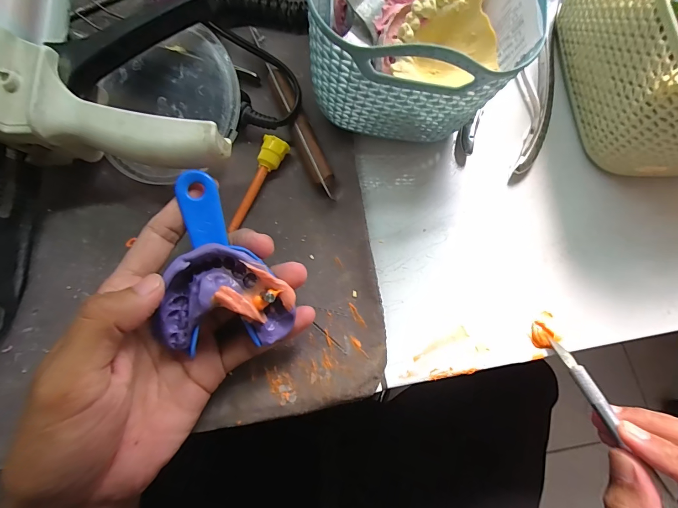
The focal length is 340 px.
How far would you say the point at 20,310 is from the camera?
0.678ft

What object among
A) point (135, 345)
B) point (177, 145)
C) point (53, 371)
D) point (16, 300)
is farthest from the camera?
point (16, 300)

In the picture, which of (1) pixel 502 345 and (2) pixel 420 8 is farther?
(1) pixel 502 345

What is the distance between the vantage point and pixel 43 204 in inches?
8.53

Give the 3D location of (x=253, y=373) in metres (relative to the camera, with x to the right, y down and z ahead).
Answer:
(-0.050, 0.070, 0.200)

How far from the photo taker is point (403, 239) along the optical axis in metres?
0.225

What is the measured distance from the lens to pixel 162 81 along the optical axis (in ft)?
0.715

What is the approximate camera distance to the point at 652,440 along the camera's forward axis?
167 mm

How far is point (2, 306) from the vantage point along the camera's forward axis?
0.197m

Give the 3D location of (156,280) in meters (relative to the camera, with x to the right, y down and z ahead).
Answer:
(-0.084, 0.012, 0.157)

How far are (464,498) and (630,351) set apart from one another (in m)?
0.897

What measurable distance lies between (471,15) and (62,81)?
0.230 m

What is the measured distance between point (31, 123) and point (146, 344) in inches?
5.05

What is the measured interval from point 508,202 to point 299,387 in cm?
18.0

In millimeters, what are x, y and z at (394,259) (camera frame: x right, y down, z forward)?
(36, 4, 222)

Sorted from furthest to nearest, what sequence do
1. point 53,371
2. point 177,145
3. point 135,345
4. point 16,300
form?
point 16,300
point 177,145
point 135,345
point 53,371

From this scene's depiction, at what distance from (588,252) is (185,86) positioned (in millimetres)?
279

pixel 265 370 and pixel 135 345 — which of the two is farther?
pixel 265 370

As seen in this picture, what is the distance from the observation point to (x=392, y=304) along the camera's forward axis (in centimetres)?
21.4

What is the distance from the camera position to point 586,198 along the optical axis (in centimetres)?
22.9

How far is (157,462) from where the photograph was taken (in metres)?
0.167

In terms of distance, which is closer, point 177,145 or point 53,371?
point 53,371

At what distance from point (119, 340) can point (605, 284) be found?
0.271 meters
